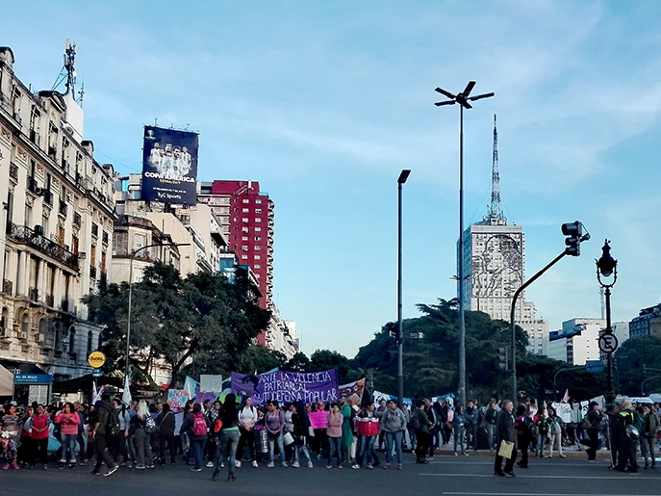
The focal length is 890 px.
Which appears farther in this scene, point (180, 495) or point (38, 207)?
point (38, 207)

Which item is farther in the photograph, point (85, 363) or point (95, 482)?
point (85, 363)

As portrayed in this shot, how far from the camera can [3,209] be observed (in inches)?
1627

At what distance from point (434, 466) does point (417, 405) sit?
2032mm

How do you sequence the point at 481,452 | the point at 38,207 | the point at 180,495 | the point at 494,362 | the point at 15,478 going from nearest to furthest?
the point at 180,495
the point at 15,478
the point at 481,452
the point at 38,207
the point at 494,362

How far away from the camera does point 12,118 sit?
134ft

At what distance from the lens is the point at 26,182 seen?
144ft

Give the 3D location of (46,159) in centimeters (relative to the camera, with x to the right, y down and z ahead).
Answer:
(-1460, -455, 4588)

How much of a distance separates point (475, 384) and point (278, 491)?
6129cm

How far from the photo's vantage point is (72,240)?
51617 mm

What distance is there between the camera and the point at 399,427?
21.1 meters

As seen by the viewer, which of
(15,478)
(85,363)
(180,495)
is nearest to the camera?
(180,495)

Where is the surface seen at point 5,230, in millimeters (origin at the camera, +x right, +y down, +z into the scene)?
(-15137, -805, 41492)

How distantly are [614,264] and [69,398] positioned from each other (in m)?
38.7

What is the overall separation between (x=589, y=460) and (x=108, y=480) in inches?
544

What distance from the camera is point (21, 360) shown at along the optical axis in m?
43.5

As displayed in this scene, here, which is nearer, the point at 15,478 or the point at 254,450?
the point at 15,478

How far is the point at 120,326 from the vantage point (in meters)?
47.0

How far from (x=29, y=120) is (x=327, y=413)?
28289 mm

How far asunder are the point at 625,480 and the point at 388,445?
5.57m

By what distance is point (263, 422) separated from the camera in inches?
869

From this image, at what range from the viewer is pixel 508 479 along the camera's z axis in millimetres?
17484

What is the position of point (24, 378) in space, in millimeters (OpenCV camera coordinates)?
(-11455, 4863, 33365)
